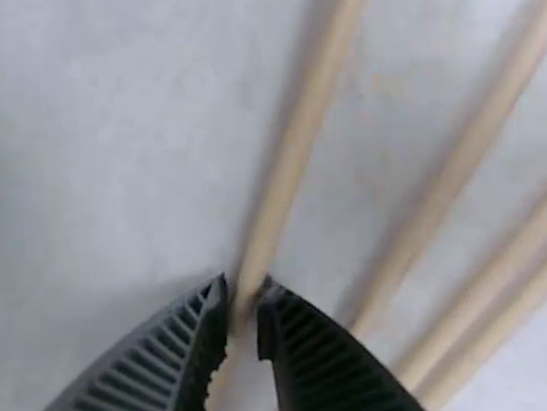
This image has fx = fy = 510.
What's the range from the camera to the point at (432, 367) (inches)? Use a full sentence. Along the camera's viewing axis, the point at (432, 367) is 5.1 inches out.
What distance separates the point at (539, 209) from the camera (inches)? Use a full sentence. The z-distance from the camera to the point at (539, 209) is 4.6 inches.
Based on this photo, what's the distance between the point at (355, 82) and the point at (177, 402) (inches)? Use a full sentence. The point at (177, 402) lies at a distance from the point at (355, 82) of about 2.9 inches.
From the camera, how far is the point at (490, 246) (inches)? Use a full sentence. The distance between the lens and the point at (490, 246) is 4.7 inches.
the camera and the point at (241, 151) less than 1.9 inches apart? Nope
